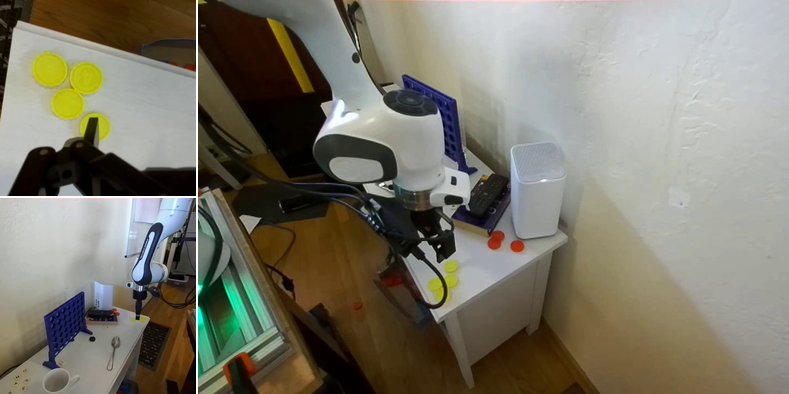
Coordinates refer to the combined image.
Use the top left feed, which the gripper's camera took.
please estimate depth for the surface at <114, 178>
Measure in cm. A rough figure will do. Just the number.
8

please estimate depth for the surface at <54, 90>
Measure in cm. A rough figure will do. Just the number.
20

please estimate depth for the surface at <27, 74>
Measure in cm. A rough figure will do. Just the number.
19

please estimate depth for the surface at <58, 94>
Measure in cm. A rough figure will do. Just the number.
20

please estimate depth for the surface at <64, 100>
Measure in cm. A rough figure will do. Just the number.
20

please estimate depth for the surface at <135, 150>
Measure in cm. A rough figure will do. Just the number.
22

